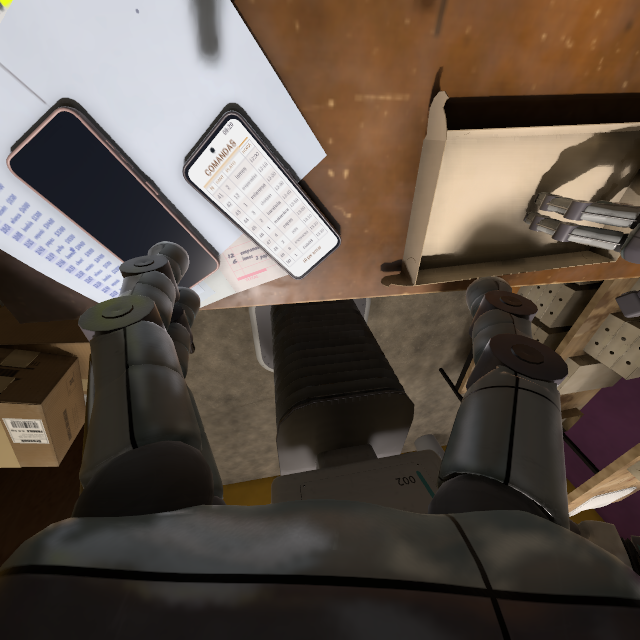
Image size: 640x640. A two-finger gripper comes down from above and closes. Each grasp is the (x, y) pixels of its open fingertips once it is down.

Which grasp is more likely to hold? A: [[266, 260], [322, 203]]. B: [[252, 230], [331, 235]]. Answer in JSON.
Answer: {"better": "A", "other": "too_narrow"}

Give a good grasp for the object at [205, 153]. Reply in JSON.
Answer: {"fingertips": [[243, 237], [302, 176]]}

